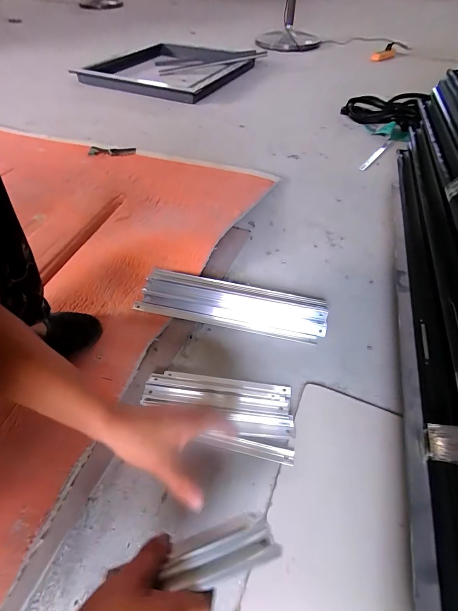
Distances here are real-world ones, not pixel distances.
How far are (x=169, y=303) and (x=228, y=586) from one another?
16.37 inches

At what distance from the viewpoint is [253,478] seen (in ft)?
1.34

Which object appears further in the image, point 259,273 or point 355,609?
point 259,273

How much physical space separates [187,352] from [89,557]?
295 millimetres

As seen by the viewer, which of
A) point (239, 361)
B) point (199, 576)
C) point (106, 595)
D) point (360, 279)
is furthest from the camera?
point (360, 279)

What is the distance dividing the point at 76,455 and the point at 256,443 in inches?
9.90

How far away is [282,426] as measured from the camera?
43.7cm

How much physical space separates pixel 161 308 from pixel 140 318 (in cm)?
4.3

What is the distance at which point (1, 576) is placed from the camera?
1.099 ft

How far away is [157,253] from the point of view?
25.78 inches

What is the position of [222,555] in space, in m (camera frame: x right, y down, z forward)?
(-0.006, 0.241, 0.289)

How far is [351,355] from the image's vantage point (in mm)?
532

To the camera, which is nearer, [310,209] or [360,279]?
[360,279]

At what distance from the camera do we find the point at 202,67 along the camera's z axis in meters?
1.68

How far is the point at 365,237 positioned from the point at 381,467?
506mm

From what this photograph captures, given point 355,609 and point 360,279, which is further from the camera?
point 360,279

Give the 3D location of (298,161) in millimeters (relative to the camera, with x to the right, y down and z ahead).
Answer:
(236, -489, 1015)

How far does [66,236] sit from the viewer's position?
2.378 ft

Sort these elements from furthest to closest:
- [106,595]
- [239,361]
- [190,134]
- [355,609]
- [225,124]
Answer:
[190,134], [225,124], [239,361], [355,609], [106,595]

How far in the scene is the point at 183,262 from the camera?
63.4 centimetres

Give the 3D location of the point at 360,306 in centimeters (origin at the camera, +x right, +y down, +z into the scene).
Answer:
(26.2, 0.1, 59.6)

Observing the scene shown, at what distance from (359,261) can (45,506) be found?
70.0cm

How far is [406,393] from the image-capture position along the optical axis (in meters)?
0.42
